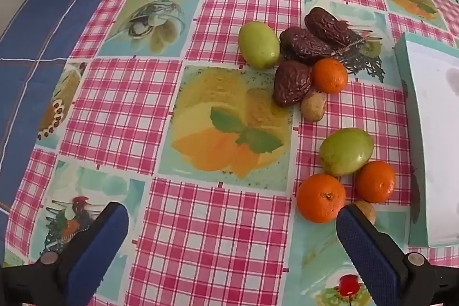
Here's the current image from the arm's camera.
Q: If you pan a magnifier upward starting at the photo's bottom edge, which of the orange at 322,194 or the small beige fruit at 313,106 does it pass over first?
A: The orange.
Q: Which half of the picture would contain the small beige fruit at 313,106, right or left, after a flip that keeps the top and bottom edges where they are?
A: Left.
Q: Suppose the image were accidentally flipped top-to-bottom. On which side of centre would the orange at 322,194 then be, left or right?
A: Right.
